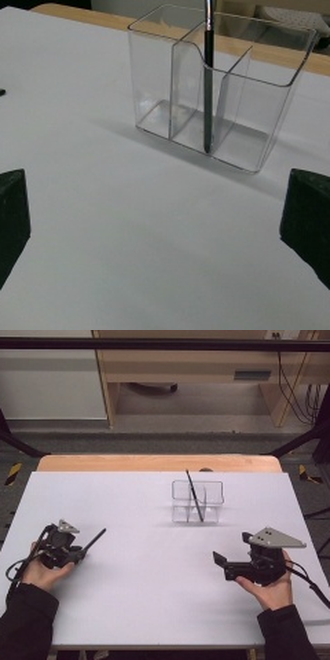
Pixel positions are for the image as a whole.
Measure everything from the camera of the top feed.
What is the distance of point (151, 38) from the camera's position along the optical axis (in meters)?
0.224

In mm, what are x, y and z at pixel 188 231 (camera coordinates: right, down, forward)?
(16, 49, 224)

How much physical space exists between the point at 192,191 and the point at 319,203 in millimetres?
162

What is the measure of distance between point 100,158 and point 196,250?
0.122 metres

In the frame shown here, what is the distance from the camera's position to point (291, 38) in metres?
0.235

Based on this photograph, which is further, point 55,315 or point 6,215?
point 55,315

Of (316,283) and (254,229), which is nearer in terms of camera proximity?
(316,283)

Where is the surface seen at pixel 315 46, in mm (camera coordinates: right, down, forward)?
(792, -633, 1698)

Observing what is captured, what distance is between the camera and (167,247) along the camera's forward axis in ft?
0.701

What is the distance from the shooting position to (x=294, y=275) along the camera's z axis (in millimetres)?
204

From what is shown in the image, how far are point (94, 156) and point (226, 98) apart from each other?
128 mm

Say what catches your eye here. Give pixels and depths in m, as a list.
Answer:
- standing pen (209, 82): 0.224 m

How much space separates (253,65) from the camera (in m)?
0.262

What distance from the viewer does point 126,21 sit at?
0.546 metres

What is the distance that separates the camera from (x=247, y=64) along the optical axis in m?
0.260

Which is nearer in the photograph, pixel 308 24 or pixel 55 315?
pixel 55 315

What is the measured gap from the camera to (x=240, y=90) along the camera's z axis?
216mm

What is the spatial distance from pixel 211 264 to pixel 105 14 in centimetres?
53.4
